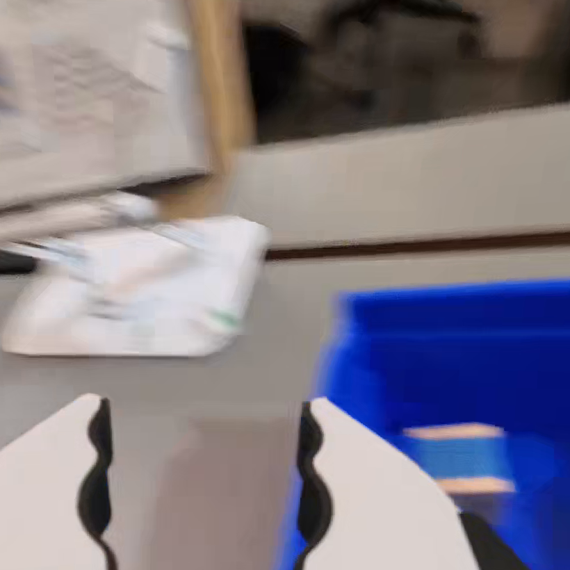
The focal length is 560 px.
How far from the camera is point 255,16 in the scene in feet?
10.166

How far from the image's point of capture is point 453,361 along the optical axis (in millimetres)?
308

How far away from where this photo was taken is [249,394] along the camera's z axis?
0.398 meters

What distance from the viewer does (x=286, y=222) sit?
0.542m

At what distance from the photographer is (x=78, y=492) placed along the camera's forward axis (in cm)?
8.6
